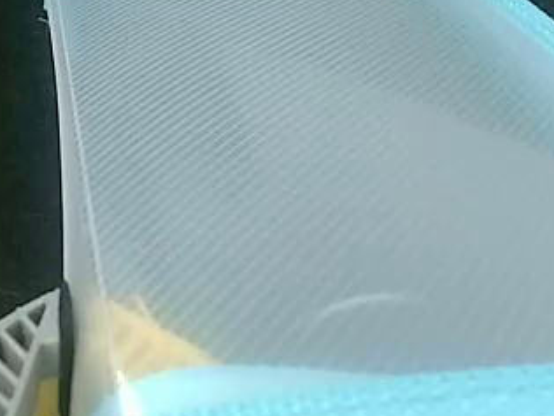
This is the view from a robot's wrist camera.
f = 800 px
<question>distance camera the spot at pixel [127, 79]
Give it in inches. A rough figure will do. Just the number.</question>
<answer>9</answer>
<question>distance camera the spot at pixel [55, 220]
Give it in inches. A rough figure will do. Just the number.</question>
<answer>9</answer>
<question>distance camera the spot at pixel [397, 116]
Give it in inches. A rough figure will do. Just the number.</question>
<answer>9</answer>
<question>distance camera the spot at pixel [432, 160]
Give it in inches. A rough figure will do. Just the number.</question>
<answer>9</answer>
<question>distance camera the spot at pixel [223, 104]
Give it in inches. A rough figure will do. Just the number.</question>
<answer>9</answer>
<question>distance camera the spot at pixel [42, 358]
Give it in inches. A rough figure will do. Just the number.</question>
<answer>4</answer>
